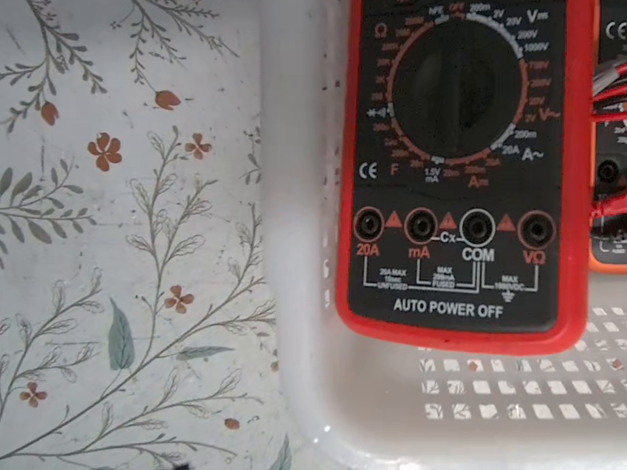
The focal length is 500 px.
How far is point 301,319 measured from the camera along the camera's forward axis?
0.171 metres

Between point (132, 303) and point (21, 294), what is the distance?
5.4cm

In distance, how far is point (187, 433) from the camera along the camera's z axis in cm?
29.4

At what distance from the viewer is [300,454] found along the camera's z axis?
11.32 inches

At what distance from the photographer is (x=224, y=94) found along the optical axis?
0.270 meters

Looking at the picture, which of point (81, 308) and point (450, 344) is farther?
point (81, 308)

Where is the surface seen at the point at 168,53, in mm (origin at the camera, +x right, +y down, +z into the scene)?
(-70, -86, 271)

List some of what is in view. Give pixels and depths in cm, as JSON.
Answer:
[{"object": "red multimeter", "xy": [469, 59], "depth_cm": 15.7}]

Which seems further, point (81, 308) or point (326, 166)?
point (81, 308)

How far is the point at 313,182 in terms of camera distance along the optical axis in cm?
16.6

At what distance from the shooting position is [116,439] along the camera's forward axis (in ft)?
0.980

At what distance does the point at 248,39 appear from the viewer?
0.265 metres

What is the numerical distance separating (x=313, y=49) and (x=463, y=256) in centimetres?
7.8

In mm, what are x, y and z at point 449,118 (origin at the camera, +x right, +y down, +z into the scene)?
(46, -36, 160)

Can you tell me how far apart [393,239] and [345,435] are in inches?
2.50

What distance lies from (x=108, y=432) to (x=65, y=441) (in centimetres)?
2.2

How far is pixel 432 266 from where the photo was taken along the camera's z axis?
0.528 ft
